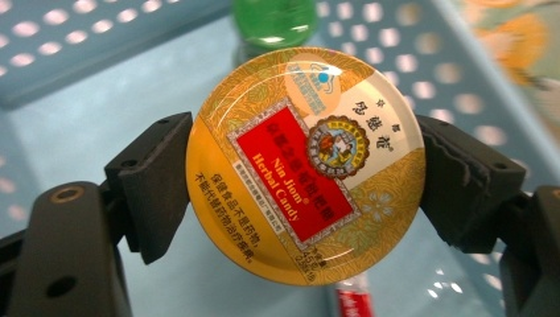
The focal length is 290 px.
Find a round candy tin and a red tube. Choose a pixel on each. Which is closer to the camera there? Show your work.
Round candy tin: pixel (304, 164), depth ~ 7.6 cm
Red tube: pixel (353, 301), depth ~ 14.1 cm
Comparison: 7.6 < 14.1
Answer: round candy tin
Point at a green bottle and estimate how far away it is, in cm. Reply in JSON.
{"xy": [274, 21], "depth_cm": 12.8}
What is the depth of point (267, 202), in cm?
7.6
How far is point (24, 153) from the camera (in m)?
0.160
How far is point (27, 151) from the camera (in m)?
0.162
